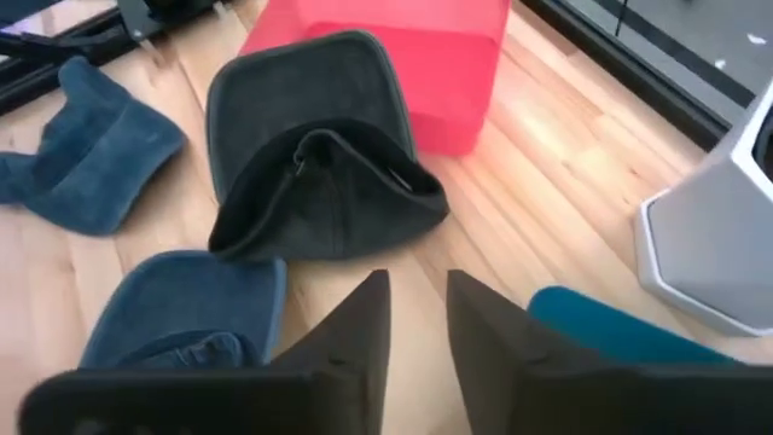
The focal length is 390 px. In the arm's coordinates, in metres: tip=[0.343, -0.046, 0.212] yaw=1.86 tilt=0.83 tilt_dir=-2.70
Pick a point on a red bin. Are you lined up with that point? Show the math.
Red bin: pixel (439, 35)
Spot straight below the gripper: (442, 368)
Gap right in the picture ≈ 0.020 m
Gap up in the picture ≈ 0.365 m
Picture right, in the arm's axes = (cos(yaw), sin(yaw)) = (cos(1.86), sin(1.86)) = (-0.285, 0.958)
Picture up, in the arm's axes = (-sin(yaw), cos(yaw)) = (-0.958, -0.285)
Move = gap right × picture right + gap up × picture up = 0.020 × (-0.285, 0.958) + 0.365 × (-0.958, -0.285) = (-0.355, -0.085) m
New position = tip + move = (0.343, -0.046) + (-0.355, -0.085) = (-0.012, -0.131) m
Length of the move = √((-0.355)² + (-0.085)²) = 0.365 m
Lined up (within 0.02 m)? 0.365 ≥ 0.02, so no
